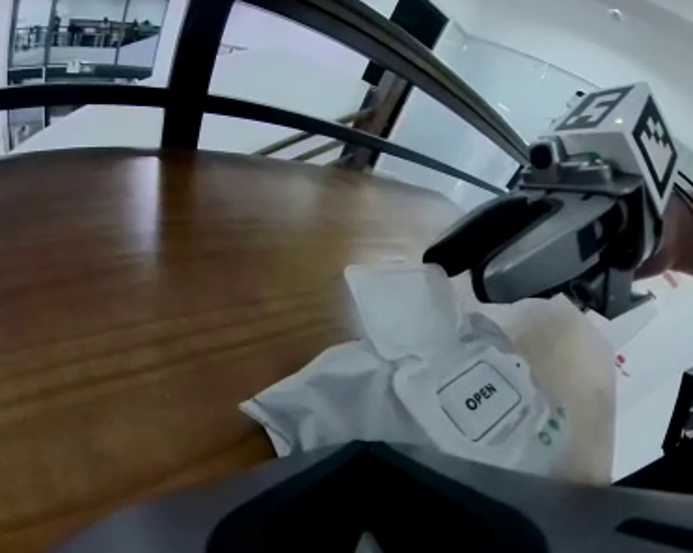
The point at x=207, y=131 is how far from the point at x=328, y=464? Measure in cm. Roughly is fine. Answer in JSON.
Answer: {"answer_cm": 207}
Estimate how far from the lens the point at x=544, y=280 is. Measure in cm. Roughly is fine. Answer in JSON.
Answer: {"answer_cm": 13}
distance from camera to the point at x=297, y=298? Measure in cm. Roughly is fine. Answer in JSON.
Answer: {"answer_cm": 21}
Using depth, how far is the point at x=218, y=451 from the point at x=544, y=280? Measure in cm. Roughly is fine. Answer in JSON.
Answer: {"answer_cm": 18}
Range to the point at x=207, y=131? Measure in cm. Roughly is fine. Answer in JSON.
Answer: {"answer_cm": 165}
Depth reading at the point at x=328, y=464? Measure in cm. Roughly is fine. Answer in JSON.
Answer: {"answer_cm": 8}
Estimate the camera's range to the point at x=373, y=187. Measure in cm. Roughly is fine. Answer in JSON.
Answer: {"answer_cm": 52}
What's the camera depth reading for the point at x=218, y=451? Measure in cm. Roughly is fine. Answer in JSON.
Answer: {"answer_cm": 11}
